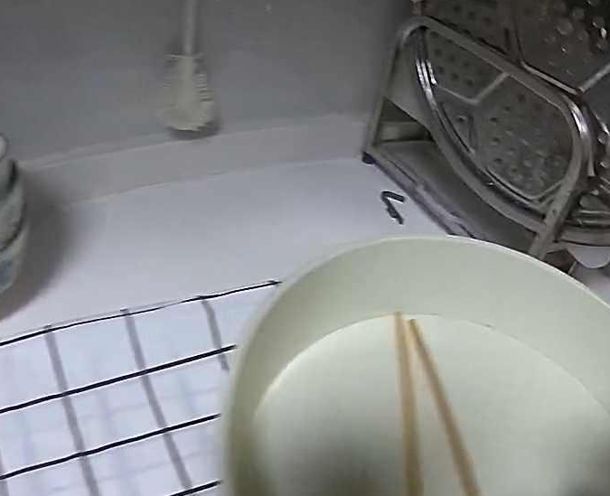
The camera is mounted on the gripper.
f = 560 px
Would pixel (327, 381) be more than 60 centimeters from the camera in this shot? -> Nope
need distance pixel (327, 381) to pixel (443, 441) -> 7.3 centimeters
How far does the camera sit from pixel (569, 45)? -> 35.6 centimeters
